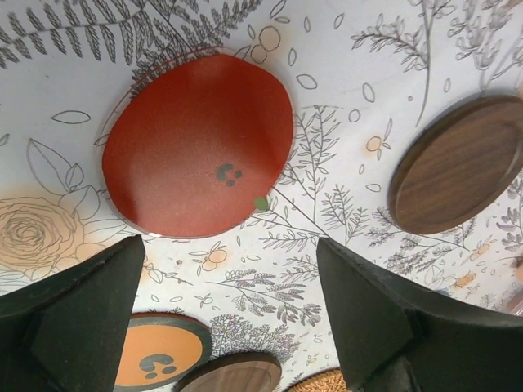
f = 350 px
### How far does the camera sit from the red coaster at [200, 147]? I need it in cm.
It's 14cm away.

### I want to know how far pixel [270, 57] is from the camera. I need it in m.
About 0.13m.

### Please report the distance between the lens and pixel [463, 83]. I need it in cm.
Pixel [463, 83] sits about 17cm away.

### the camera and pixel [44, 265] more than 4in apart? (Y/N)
Y

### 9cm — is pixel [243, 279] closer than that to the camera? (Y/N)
N

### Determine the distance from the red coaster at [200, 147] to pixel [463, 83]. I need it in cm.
I get 13cm.

